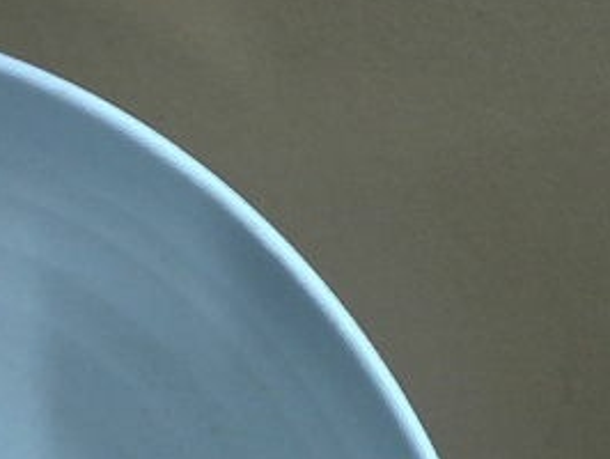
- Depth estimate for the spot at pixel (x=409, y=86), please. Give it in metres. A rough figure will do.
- approximately 0.17 metres
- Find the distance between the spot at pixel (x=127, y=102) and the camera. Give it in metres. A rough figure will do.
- approximately 0.18 metres
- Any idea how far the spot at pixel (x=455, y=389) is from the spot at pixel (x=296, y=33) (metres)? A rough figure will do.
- approximately 0.06 metres
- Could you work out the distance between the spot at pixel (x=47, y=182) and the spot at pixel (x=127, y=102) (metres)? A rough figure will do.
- approximately 0.02 metres
